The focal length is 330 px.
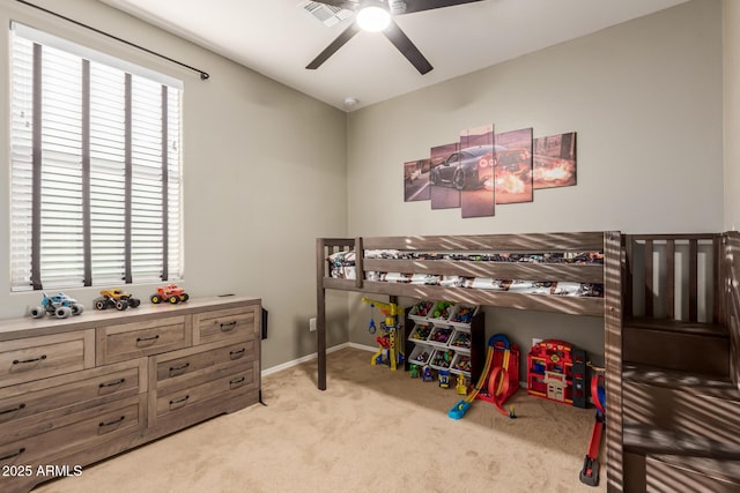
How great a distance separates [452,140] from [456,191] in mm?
489

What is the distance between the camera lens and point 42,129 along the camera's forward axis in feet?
6.41

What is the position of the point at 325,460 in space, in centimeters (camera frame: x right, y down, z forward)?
(-24, 117, 181)

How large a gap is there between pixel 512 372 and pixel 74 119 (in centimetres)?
355

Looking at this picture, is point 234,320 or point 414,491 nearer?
point 414,491

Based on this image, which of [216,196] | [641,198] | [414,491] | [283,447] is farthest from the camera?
[216,196]

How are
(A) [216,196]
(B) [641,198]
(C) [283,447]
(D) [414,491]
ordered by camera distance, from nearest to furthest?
(D) [414,491]
(C) [283,447]
(B) [641,198]
(A) [216,196]

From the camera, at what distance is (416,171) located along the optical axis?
3.39 meters

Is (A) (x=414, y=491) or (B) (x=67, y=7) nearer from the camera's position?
(A) (x=414, y=491)

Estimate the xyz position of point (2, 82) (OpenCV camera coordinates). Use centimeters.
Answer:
(-202, -90, 182)

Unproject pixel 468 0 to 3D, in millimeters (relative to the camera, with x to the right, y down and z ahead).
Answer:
(503, -1252, 1684)

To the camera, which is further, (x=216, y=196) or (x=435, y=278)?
(x=216, y=196)

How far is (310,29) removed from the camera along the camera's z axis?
7.94ft

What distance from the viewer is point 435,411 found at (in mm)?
2330

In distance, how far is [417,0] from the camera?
1.79 meters

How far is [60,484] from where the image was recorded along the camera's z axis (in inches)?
63.8

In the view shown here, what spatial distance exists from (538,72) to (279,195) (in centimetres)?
250

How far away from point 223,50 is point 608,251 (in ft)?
10.0

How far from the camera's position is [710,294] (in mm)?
2062

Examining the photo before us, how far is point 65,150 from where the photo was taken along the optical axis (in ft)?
6.69

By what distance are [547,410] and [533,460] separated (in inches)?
25.6

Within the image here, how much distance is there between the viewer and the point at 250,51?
2719 millimetres

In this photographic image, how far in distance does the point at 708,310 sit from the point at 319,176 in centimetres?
331
